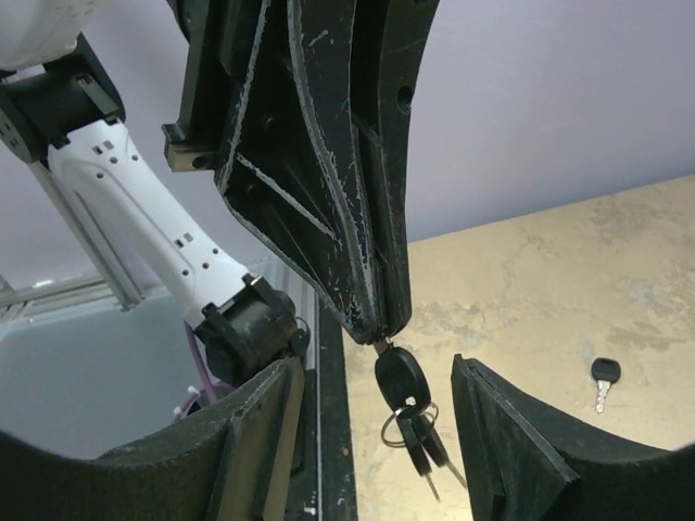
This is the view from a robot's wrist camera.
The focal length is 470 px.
How far apart are the black-headed key at <401, 375> and the point at <393, 152> in real space, point to point? Answer in m. Tell me briefly. Answer: Around 0.074 m, point to point.
Would you say the black-headed key at <401, 375> or the point at <531, 426> is farther from the camera? Answer in a sentence. Answer: The black-headed key at <401, 375> sits farther back.
Please tell me the depth of the loose single key at <603, 375> as seen from the camera. Answer in m. Tell me briefly. Answer: Somewhere near 0.442 m.
The point at <155, 456> and the point at <378, 195>: which one is nearer to the camera? Answer in a sentence. Answer: The point at <155, 456> is closer.
What is the depth value of the point at <563, 363>? Answer in m. Answer in a sentence. Answer: The camera is 0.474 m from the point at <563, 363>.
Depth to the point at <487, 345>, please. Answer in m. Answer in a sentence. Answer: That's 0.518 m.
What's the distance from my viewpoint to the point at <393, 152>? Answer in m. Tell me briefly. Answer: Approximately 0.158 m.
Let me know the depth of the point at <293, 156>. Answer in m. Tell me briefly. Answer: Depth: 0.167 m.
